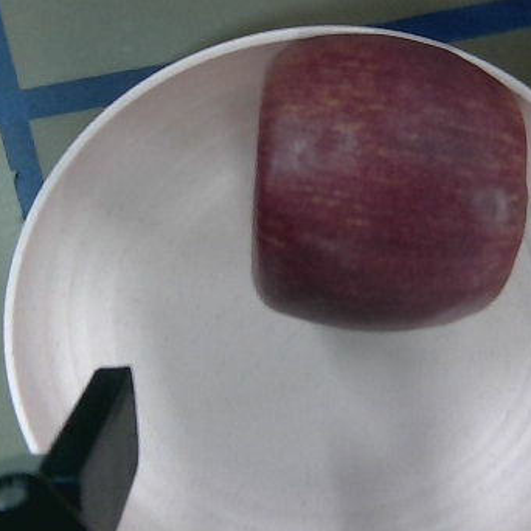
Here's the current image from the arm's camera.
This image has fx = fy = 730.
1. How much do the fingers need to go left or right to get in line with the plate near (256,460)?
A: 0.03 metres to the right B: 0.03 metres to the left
B: 0.03 metres to the left
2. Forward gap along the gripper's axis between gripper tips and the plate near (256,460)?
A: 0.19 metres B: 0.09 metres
B: 0.09 metres
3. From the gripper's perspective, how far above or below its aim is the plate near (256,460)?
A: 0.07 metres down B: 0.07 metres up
A: 0.07 metres down
